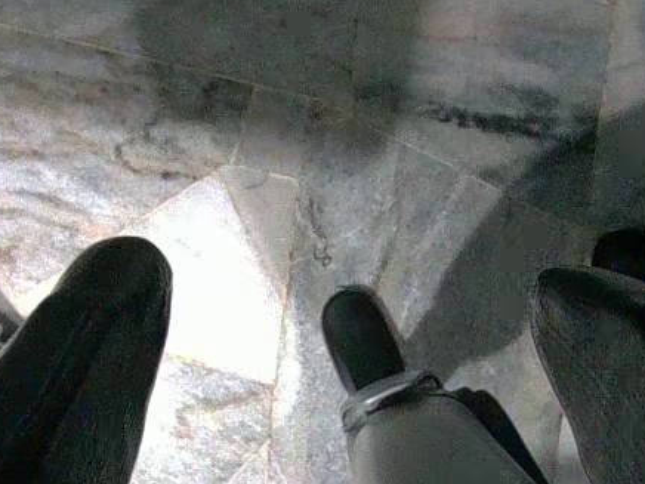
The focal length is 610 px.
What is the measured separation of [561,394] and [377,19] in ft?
1.959

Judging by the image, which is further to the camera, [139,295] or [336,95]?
[336,95]

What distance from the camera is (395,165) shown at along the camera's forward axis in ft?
2.088

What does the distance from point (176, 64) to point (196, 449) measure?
41.1cm

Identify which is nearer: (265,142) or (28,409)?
(28,409)

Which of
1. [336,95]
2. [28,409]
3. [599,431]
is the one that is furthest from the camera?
[336,95]

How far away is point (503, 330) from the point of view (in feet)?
2.090

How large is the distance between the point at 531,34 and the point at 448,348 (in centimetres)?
34.1

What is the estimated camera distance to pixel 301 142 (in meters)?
0.637

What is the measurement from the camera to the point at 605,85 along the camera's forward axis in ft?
2.090

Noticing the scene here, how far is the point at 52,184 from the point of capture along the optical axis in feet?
2.108

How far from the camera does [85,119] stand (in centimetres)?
63.8

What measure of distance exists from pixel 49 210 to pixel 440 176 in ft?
1.368

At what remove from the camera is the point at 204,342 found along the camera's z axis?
643mm

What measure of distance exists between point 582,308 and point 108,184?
61.6 cm

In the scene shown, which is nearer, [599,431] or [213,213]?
[599,431]

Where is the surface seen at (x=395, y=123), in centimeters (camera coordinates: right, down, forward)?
(7.7, -12.4, 63.6)

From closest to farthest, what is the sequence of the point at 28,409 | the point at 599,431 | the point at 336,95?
the point at 28,409, the point at 599,431, the point at 336,95

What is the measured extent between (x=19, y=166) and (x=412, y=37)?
438 millimetres

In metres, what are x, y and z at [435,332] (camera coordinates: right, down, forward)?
(0.119, 0.095, 0.638)

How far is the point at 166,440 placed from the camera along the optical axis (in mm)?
645

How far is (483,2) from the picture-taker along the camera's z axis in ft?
2.090

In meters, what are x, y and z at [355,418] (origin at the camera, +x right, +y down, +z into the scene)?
(0.020, 0.105, 0.360)
